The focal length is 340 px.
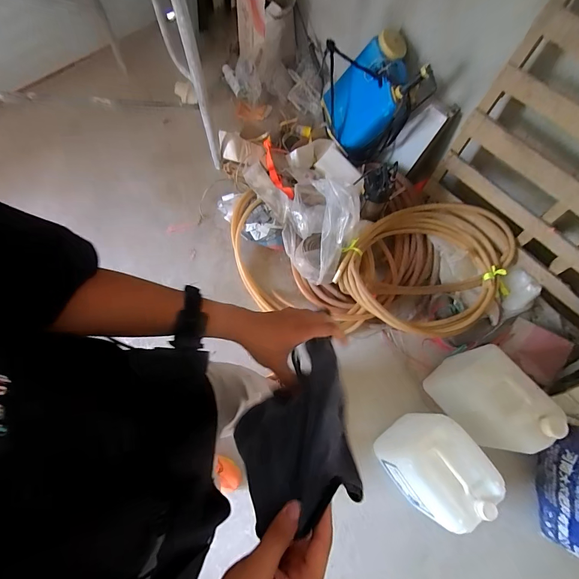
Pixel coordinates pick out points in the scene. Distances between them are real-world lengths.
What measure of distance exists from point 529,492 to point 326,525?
1505mm

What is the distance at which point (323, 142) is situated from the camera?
5.547 feet

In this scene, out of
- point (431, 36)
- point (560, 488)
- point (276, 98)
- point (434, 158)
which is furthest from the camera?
point (276, 98)

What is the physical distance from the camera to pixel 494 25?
1350mm

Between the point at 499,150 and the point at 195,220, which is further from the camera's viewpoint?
the point at 195,220

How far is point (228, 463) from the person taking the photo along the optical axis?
135.5 cm

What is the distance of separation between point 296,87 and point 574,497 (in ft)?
7.346

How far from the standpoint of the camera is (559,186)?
1232 mm

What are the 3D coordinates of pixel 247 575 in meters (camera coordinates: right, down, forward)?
(-0.034, 0.234, 0.281)

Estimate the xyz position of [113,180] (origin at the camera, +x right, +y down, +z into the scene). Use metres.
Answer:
(-0.913, -0.565, 1.774)

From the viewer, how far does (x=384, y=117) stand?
152.3cm

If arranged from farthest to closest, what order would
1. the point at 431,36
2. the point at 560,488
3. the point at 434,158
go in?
1. the point at 434,158
2. the point at 431,36
3. the point at 560,488

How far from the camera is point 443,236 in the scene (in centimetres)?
160.1

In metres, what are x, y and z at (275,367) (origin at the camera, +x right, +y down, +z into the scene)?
(-0.020, 0.108, 0.477)

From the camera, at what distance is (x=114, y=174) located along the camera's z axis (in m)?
1.796

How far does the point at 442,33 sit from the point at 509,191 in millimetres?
731

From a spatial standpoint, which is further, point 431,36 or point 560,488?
point 431,36

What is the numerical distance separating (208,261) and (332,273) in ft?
2.039

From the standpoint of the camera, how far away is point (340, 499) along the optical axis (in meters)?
1.433

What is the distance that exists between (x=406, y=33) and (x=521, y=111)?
0.600m

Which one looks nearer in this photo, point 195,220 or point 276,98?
point 195,220

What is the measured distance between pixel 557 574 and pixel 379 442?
106.9cm

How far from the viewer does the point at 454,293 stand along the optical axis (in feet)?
5.018
